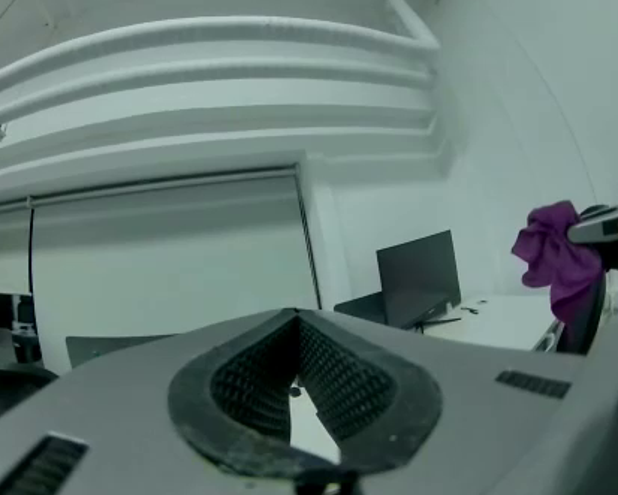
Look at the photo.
How far back from the lens is point x=317, y=216? Roughly 112.6cm from the viewpoint.
how far apart point x=317, y=216 and point x=130, y=186 About 105.5cm, straight-line.
What distance separates point x=130, y=186 from the camera? 101.3cm.
